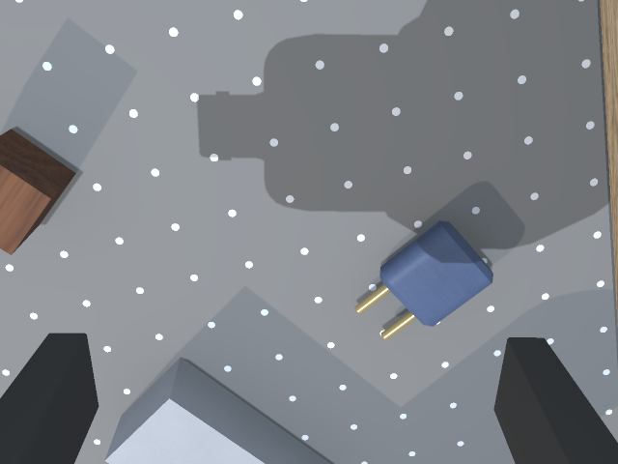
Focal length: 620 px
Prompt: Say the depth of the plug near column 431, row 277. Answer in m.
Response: Its depth is about 0.268 m.

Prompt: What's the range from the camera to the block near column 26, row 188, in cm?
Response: Its depth is about 23.0 cm.

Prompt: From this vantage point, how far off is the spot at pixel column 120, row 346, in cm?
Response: Estimated at 29.5 cm.

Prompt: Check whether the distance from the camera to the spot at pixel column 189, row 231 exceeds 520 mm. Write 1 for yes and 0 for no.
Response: 0

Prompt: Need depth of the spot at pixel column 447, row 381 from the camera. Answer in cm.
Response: Looks like 30.9 cm.

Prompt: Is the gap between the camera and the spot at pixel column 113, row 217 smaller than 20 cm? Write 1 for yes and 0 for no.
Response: 0

